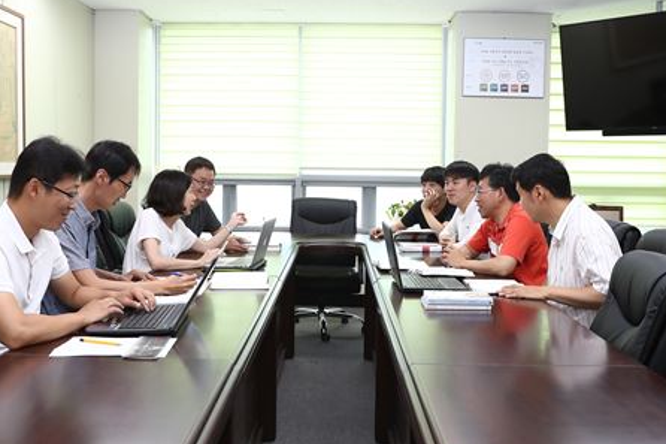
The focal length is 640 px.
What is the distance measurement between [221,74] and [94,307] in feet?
14.7

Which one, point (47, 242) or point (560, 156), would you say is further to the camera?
point (560, 156)

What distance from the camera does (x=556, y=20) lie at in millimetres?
5737

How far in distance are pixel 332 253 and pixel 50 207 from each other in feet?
10.3

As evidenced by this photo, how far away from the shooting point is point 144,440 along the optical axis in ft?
3.73

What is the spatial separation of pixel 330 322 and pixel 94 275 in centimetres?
291

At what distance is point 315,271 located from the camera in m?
4.90

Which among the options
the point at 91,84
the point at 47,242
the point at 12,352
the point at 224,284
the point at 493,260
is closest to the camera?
the point at 12,352

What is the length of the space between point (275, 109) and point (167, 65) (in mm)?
1126

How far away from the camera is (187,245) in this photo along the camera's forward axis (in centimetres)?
382

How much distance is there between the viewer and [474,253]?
387 cm

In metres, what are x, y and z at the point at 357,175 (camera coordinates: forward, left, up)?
(6.14, -0.24, 0.45)

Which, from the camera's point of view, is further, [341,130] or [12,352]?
[341,130]

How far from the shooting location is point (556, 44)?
19.5ft

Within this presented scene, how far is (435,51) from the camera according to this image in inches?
236

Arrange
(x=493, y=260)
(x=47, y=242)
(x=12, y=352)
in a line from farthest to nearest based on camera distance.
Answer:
1. (x=493, y=260)
2. (x=47, y=242)
3. (x=12, y=352)

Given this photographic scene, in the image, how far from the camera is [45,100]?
188 inches

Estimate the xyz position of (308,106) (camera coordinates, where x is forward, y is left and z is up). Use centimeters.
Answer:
(607, 24, 110)

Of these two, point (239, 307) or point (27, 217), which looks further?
point (239, 307)

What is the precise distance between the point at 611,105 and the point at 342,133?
7.77 ft

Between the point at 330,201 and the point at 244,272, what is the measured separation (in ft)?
7.48

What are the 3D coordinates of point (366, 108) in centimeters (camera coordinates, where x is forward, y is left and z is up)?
(604, -32, 108)

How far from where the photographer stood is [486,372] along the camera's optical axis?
62.4 inches
